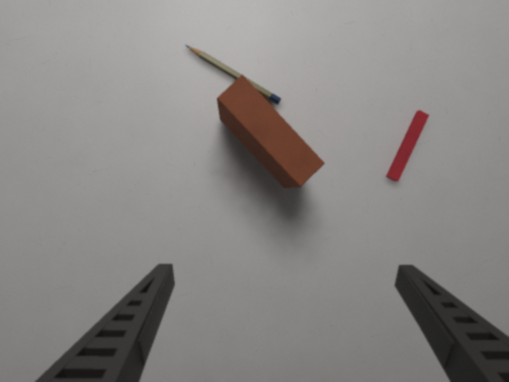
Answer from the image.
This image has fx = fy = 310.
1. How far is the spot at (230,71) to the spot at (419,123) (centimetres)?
~23 centimetres.
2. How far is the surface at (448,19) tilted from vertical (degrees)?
~90 deg.
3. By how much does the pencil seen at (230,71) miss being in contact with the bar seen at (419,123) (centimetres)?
~15 centimetres.
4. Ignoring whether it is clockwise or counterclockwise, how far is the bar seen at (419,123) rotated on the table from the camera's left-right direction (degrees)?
~64 deg.
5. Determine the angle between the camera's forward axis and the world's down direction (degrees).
~4 deg.
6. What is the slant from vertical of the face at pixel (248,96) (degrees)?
~90 deg.
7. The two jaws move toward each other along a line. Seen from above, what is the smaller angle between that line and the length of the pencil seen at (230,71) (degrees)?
~30 deg.
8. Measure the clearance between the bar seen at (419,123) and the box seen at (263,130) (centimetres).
~10 centimetres.
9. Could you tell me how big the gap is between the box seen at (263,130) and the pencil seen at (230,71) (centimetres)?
~2 centimetres.
